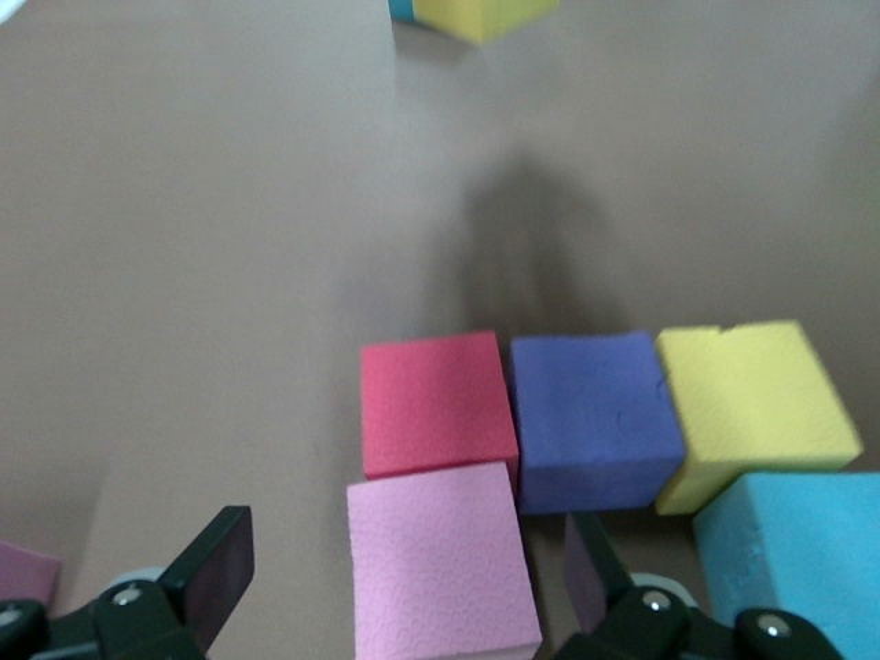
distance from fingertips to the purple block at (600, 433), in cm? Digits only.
8.4
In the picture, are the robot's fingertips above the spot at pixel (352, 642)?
yes
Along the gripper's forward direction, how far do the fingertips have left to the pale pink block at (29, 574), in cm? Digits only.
6.1
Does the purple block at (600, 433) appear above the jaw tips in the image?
yes
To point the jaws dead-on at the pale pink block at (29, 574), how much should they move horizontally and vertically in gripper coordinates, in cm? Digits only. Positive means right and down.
[-16.9, 4.6]
